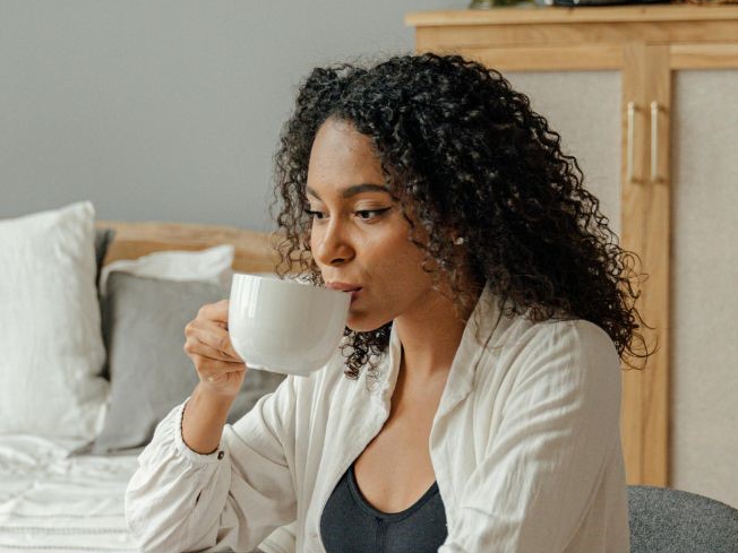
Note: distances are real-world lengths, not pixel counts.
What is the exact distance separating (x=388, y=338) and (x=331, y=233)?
0.21m

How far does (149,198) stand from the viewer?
328 centimetres

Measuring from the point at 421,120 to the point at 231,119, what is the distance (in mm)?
1942

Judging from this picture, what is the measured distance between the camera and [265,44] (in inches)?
127

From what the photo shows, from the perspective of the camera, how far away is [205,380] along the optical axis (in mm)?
1394

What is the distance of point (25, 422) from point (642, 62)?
1465 millimetres

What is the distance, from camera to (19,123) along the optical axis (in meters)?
3.31

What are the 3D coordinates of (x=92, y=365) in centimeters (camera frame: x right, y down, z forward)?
(-59, 19, 282)

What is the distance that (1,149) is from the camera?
3318mm

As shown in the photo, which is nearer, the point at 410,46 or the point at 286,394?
the point at 286,394

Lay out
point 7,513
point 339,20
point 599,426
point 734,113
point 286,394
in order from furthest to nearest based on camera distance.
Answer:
point 339,20 > point 734,113 > point 7,513 > point 286,394 > point 599,426

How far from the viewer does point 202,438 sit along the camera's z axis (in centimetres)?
142

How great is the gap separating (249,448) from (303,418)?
0.07 metres

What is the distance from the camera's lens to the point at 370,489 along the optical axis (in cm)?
139

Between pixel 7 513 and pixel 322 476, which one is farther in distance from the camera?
pixel 7 513

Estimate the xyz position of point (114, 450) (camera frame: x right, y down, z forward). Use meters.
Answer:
(-0.52, 0.36, 2.70)

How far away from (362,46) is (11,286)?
1.01 meters

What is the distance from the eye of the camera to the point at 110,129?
3.28 metres

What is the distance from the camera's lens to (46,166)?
3307 millimetres

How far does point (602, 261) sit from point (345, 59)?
185 centimetres

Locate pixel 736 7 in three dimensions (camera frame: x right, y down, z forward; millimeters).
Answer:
(727, -534, 2655)

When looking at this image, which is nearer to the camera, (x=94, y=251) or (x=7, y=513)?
(x=7, y=513)

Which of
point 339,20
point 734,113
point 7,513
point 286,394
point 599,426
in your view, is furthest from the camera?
point 339,20
